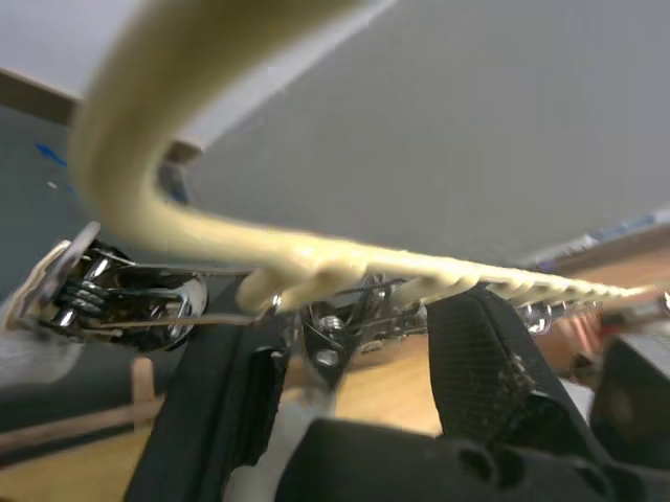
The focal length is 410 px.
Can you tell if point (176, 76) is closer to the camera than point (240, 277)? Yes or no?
Yes
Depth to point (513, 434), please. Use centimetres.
6.4
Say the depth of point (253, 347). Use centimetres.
6.7
